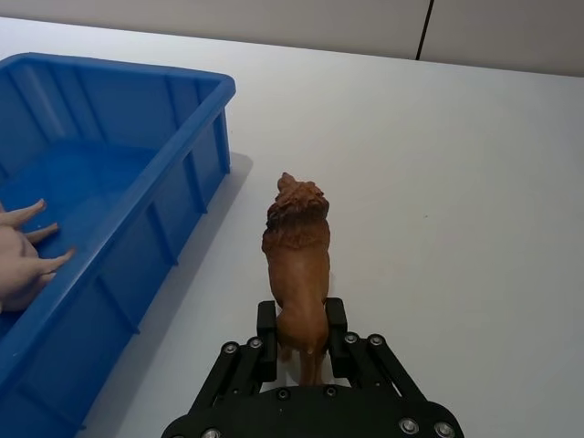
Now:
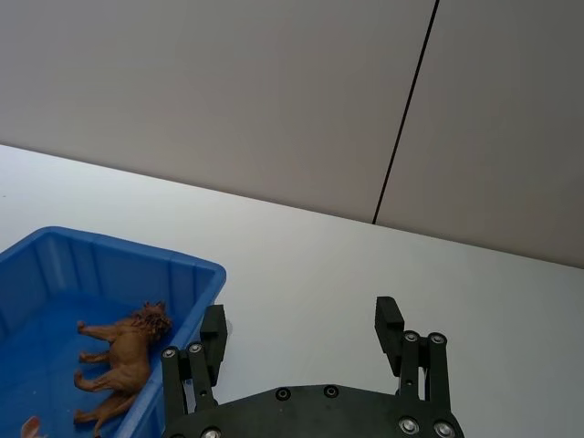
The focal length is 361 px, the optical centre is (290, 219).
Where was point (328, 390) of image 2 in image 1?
on the gripper
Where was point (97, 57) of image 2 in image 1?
out of view
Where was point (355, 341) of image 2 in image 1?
[399, 170]
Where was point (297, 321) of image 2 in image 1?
[329, 154]
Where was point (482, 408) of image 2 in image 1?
[560, 226]
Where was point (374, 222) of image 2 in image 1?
[418, 58]
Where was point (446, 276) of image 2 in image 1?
[510, 104]
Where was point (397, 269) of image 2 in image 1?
[447, 101]
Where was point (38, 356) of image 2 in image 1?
[41, 196]
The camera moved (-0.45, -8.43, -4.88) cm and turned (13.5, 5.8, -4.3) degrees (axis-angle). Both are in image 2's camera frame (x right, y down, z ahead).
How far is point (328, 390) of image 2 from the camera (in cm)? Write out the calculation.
In image 1: it moves with the camera, so can't triangulate
Estimated depth: about 11.7 cm
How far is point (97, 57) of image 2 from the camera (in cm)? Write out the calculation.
In image 1: out of view, so can't triangulate
Estimated depth: about 50.9 cm
